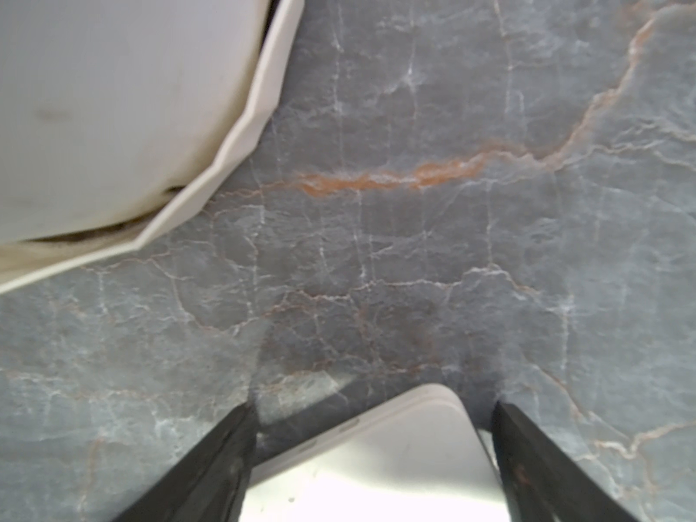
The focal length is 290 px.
What's the distance from my viewpoint to the spot at column 325, row 478?
About 8.9 cm.
how far away is the spot at column 363, row 405 from the camera in this shot
About 9.7 cm.
What's the z-distance of the spot at column 561, row 86 from the camera?
About 7.6 cm.
Distance from camera to the spot at column 391, row 21: does it exceed 5.6 cm? (yes/no)
Yes.
